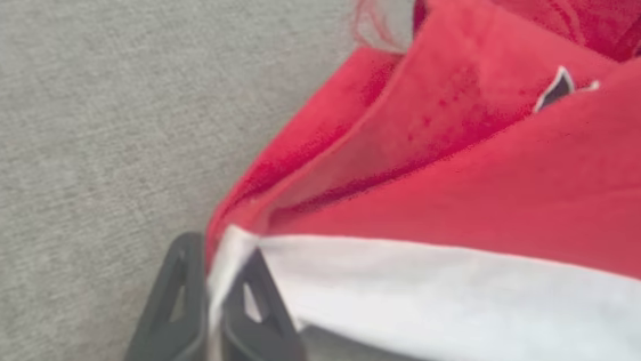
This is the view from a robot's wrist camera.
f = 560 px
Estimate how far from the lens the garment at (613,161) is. 14 centimetres
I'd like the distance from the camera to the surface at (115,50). 15 centimetres
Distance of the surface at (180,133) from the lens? 14 centimetres
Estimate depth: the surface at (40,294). 10 centimetres
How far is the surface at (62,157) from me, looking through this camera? 12 centimetres
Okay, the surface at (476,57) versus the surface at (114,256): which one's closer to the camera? the surface at (114,256)
